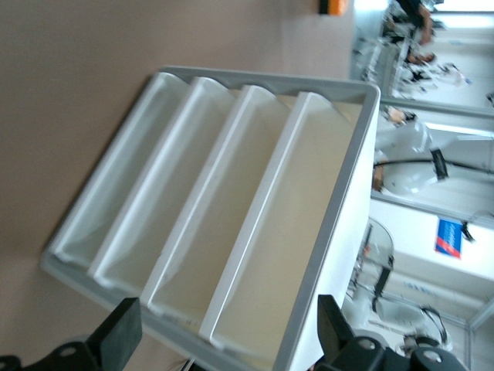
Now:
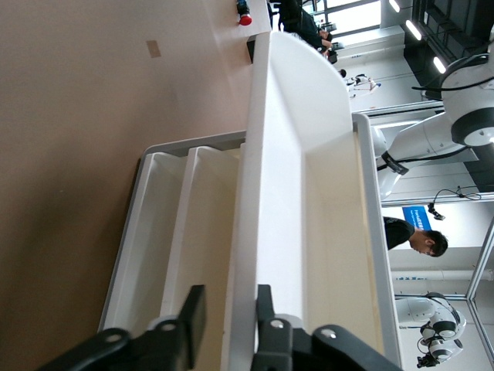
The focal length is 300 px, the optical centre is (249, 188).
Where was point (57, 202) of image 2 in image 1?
[52, 89]
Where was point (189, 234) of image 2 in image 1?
[169, 158]
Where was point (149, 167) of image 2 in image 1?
[157, 86]
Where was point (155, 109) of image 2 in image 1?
[184, 30]
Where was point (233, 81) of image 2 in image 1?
[288, 28]
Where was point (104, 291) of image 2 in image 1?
[83, 185]
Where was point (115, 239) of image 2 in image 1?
[105, 143]
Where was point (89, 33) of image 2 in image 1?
out of view
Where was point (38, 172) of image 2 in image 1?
[38, 54]
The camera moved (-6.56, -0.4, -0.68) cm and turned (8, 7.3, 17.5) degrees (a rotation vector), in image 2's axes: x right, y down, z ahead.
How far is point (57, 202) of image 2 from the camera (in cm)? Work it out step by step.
In image 1: (52, 89)
Lens distortion: small
Corrected for the turn = (52, 89) rotated by (-8, -7.3, -17.5) degrees = (-19, 199)
Disparity in x = -19 - 57 = -76 px
Pixels from centre = -19 - 249 = -268 px
Depth = (focal length * move right - pixels from centre * move ahead) / disparity = (300 * (-6.56) - (-268) * (-0.68)) / (-76) = (-1968 - 182.24) / (-76) = -2150.24 / (-76) = 28.3 cm
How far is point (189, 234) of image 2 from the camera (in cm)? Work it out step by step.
In image 1: (169, 158)
Lens distortion: small
Corrected for the turn = (169, 158) rotated by (-8, -7.3, -17.5) degrees = (128, 232)
Disparity in x = 128 - 189 = -61 px
Pixels from centre = 128 - 249 = -121 px
Depth = (focal length * move right - pixels from centre * move ahead) / disparity = (300 * (-6.56) - (-121) * (-0.68)) / (-61) = (-1968 - 82.28) / (-61) = -2050.28 / (-61) = 33.6 cm
